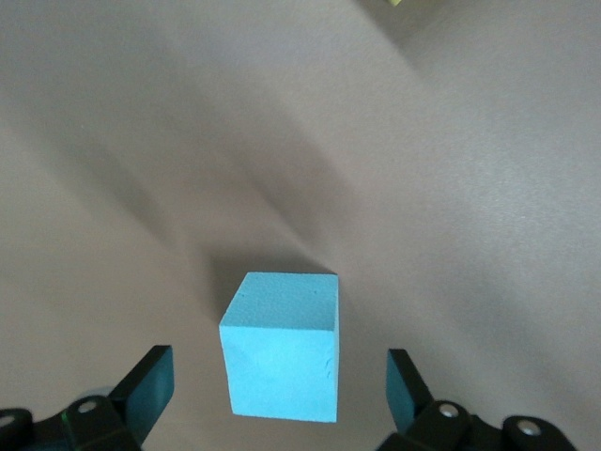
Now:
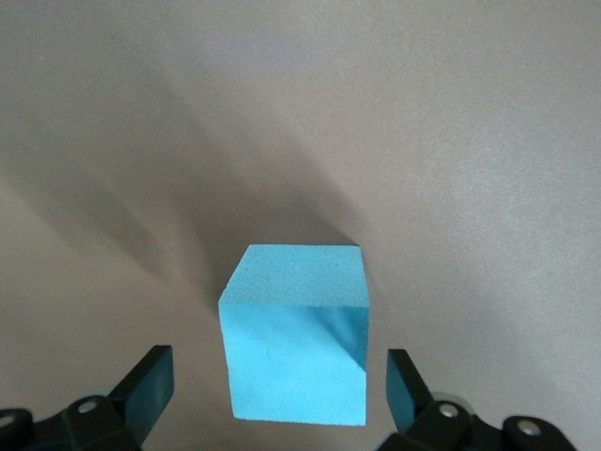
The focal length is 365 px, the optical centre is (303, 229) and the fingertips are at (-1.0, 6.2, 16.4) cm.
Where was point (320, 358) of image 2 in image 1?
[298, 369]
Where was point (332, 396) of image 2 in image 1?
[309, 399]
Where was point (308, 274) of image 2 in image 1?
[291, 301]
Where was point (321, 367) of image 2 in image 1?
[299, 377]
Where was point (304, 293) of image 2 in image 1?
[286, 318]
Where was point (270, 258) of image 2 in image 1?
[263, 286]
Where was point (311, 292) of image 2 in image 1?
[291, 317]
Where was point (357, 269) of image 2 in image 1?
[331, 297]
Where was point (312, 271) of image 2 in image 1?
[295, 298]
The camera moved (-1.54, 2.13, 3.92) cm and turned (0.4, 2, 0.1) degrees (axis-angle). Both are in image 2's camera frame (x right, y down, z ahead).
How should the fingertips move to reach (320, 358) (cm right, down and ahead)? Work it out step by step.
Match in image 1: (298, 369)
Lens distortion: small
With the camera's turn undone = (298, 369) rotated by (-0.4, -2, -0.1) degrees = (285, 372)
Shift in x = 285 - 320 = -35 px
Pixels from centre = 285 - 303 = -18 px
Depth = (focal length * move right - pixels from centre * move ahead) / shift = (365 * (-1.54) - (-18) * 3.92) / (-35) = (-562.1 - (-70.56)) / (-35) = -491.54 / (-35) = 14.0 cm
Right of the camera = (x - centre x) * depth / focal length = (320 - 303) * 14.0 / 365 = 0.7 cm
Down from the camera = (y - centre y) * depth / focal length = (358 - 229) * 14.0 / 365 = 4.9 cm
From the fingertips = (right, down, depth) - fingertips = (0.7, 4.9, 14.0) - (-1.0, 6.2, 16.4) = (1.7, -1.3, -2.4) cm
Would the fingertips close on that exact spot? maybe
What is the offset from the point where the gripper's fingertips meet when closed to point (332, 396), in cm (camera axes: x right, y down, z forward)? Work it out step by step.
Match in image 1: (309, 399)
Lens distortion: small
With the camera's turn undone = (309, 399) rotated by (-0.4, -2, -0.1) degrees = (297, 402)
Shift in x = 297 - 332 = -35 px
Pixels from centre = 297 - 303 = -6 px
Depth = (focal length * move right - pixels from centre * move ahead) / shift = (365 * (-1.54) - (-6) * 3.92) / (-35) = (-562.1 - (-23.52)) / (-35) = -538.58 / (-35) = 15.4 cm
Right of the camera = (x - centre x) * depth / focal length = (332 - 303) * 15.4 / 365 = 1.2 cm
Down from the camera = (y - centre y) * depth / focal length = (396 - 229) * 15.4 / 365 = 7.0 cm
From the fingertips = (right, down, depth) - fingertips = (1.2, 7.0, 15.4) - (-1.0, 6.2, 16.4) = (2.2, 0.8, -1.0) cm
Would the fingertips close on that exact spot? maybe
